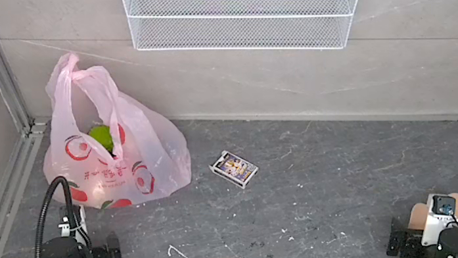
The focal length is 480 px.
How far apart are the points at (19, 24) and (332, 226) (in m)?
0.82
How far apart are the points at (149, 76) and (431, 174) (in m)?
0.71
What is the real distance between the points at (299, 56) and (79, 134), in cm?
52.9
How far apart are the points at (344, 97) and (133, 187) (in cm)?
57.3
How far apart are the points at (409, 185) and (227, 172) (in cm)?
42.0
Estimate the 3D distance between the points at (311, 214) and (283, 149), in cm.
20.0
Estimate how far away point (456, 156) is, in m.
1.16
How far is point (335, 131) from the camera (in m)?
1.21
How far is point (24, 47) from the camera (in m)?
1.11
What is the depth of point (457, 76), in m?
1.18
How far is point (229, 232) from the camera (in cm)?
102.2
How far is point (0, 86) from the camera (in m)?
1.15
